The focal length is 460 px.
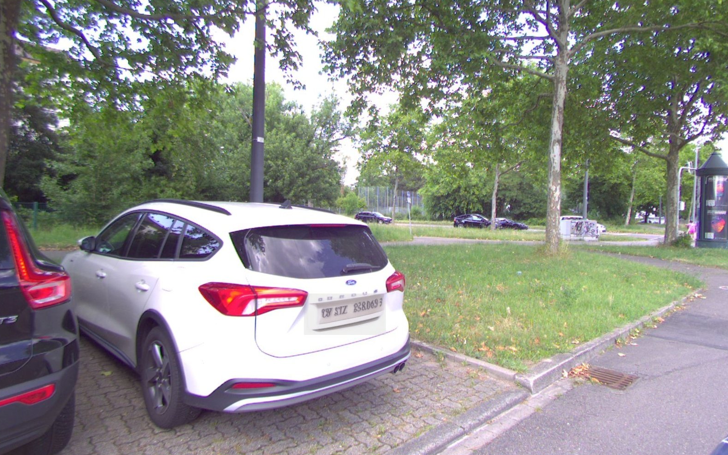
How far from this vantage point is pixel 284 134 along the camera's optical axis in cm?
2591

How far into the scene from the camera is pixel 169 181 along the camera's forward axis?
848 inches

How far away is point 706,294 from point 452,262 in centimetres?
493

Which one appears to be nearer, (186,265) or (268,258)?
(268,258)

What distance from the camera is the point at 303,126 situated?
2731cm

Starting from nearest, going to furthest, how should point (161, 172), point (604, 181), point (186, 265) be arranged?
point (186, 265) < point (161, 172) < point (604, 181)

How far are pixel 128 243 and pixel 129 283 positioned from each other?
1.68ft

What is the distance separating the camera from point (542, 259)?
1207cm

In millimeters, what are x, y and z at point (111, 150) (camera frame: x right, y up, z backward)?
(-9062, 2676, -16437)

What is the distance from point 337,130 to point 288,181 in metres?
4.80

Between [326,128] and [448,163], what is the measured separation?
35.9ft

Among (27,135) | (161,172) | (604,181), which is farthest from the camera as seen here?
(604,181)

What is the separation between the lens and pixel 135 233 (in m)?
3.96

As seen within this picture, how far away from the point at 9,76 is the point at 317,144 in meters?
20.7

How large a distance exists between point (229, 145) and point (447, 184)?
136ft

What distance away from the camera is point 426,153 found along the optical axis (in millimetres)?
45393

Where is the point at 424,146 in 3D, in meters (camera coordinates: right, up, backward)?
(5.75, 7.48, -43.44)

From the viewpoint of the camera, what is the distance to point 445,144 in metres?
36.6

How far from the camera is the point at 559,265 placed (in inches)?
429

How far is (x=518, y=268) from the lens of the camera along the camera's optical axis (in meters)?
10.1

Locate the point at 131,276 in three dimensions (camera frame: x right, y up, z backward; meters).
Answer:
(-1.83, -0.37, -3.62)

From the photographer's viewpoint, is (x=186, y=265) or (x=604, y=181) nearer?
(x=186, y=265)

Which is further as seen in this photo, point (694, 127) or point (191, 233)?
point (694, 127)
